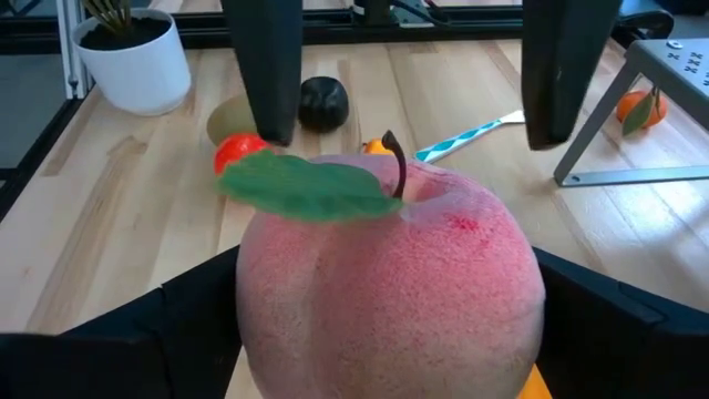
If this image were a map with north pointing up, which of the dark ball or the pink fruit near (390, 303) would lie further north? The dark ball.
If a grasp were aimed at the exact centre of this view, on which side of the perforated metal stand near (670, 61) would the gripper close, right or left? Left.
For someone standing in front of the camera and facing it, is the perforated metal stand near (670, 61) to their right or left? Left.
